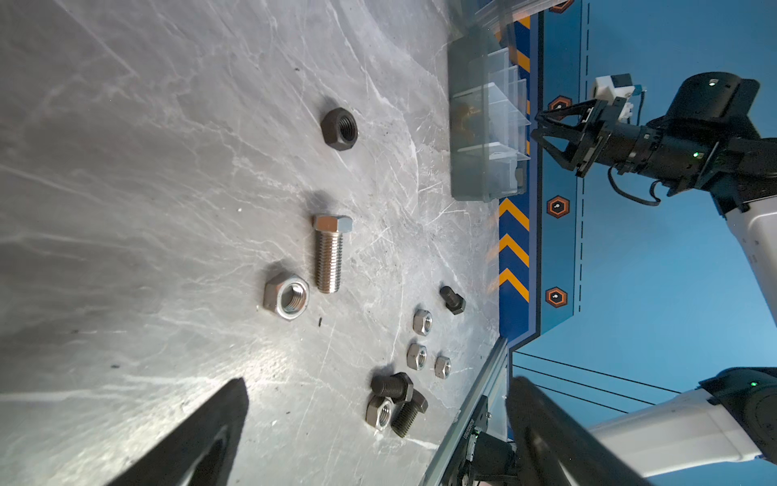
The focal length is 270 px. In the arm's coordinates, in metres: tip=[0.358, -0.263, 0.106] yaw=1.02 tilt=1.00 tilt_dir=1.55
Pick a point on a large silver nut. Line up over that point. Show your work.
Large silver nut: pixel (287, 290)
Where the gripper would land: (239, 336)
Gap right in the picture ≈ 0.024 m
Gap up in the picture ≈ 0.020 m
Picture right, in the arm's axes = (cos(yaw), sin(yaw)) = (cos(1.02), sin(1.02)) = (0.523, 0.852)
Picture up, in the arm's axes = (-sin(yaw), cos(yaw)) = (-0.852, 0.523)
Move = gap right × picture right + gap up × picture up = 0.024 × (0.523, 0.852) + 0.020 × (-0.852, 0.523) = (-0.004, 0.031) m
Target = tip + move = (0.358, -0.263) + (-0.004, 0.031) = (0.354, -0.232) m
Distance to move = √((-0.004)² + 0.031²) = 0.031 m
Lined up before the move (within 0.02 m)? 0.031 ≥ 0.02, so no
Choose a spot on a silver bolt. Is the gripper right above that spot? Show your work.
Silver bolt: pixel (330, 225)
Where the gripper would land: (239, 336)
Gap right in the picture ≈ 0.048 m
Gap up in the picture ≈ 0.057 m
Picture right, in the arm's axes = (cos(yaw), sin(yaw)) = (cos(1.02), sin(1.02)) = (0.523, 0.852)
Picture up, in the arm's axes = (-sin(yaw), cos(yaw)) = (-0.852, 0.523)
Move = gap right × picture right + gap up × picture up = 0.048 × (0.523, 0.852) + 0.057 × (-0.852, 0.523) = (-0.023, 0.071) m
Target = tip + move = (0.358, -0.263) + (-0.023, 0.071) = (0.335, -0.192) m
Distance to move = √((-0.023)² + 0.071²) = 0.075 m
Lined up (within 0.02 m)? 0.075 ≥ 0.02, so no
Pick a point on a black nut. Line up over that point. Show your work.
Black nut: pixel (338, 124)
Where the gripper would land: (239, 336)
Gap right in the picture ≈ 0.061 m
Gap up in the picture ≈ 0.121 m
Picture right, in the arm's axes = (cos(yaw), sin(yaw)) = (cos(1.02), sin(1.02)) = (0.523, 0.852)
Picture up, in the arm's axes = (-sin(yaw), cos(yaw)) = (-0.852, 0.523)
Move = gap right × picture right + gap up × picture up = 0.061 × (0.523, 0.852) + 0.121 × (-0.852, 0.523) = (-0.071, 0.115) m
Target = tip + move = (0.358, -0.263) + (-0.071, 0.115) = (0.287, -0.148) m
Distance to move = √((-0.071)² + 0.115²) = 0.135 m
Lined up before the move (within 0.02 m)? 0.135 ≥ 0.02, so no
